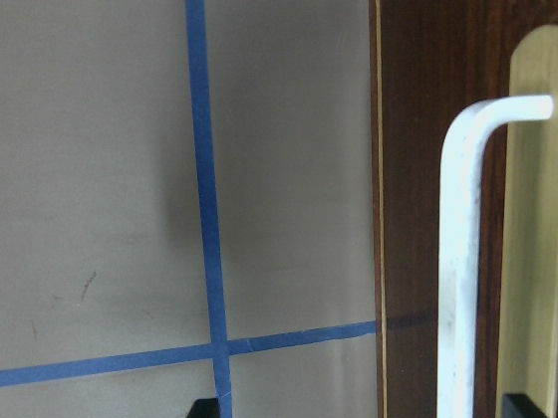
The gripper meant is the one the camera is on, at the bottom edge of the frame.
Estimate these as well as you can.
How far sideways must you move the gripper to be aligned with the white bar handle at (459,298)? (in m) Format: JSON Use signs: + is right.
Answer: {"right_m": 0.032}
